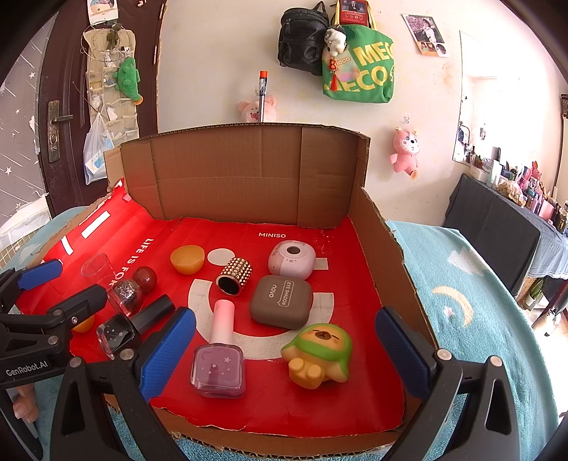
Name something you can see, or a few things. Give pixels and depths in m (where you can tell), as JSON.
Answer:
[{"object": "pink plush toy", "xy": [405, 153], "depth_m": 0.854}, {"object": "black backpack", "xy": [302, 41]}, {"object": "teal blanket", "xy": [472, 305]}, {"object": "green tote bag", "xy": [359, 73], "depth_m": 0.638}]

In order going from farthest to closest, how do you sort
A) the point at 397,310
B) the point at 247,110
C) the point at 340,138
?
the point at 247,110 > the point at 340,138 > the point at 397,310

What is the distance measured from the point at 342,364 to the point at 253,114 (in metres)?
1.04

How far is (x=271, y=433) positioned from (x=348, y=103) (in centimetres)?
115.0

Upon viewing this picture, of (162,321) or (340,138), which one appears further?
(340,138)

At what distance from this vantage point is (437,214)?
1.08 m

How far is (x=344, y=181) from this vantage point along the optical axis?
25.7 cm

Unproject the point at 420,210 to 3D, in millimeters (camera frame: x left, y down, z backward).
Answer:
(-797, -212, -1086)

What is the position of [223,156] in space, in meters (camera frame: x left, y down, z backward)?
(0.077, -0.114, -0.251)

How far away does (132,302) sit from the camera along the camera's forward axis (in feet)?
0.50

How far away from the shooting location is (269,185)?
0.883 feet

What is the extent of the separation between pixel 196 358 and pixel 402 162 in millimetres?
1102

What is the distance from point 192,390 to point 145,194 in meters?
0.29

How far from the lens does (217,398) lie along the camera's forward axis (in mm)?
113

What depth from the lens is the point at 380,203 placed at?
3.659 ft

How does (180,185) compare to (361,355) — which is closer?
(361,355)

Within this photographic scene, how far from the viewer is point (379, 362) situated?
125mm

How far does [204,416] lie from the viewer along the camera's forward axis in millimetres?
100
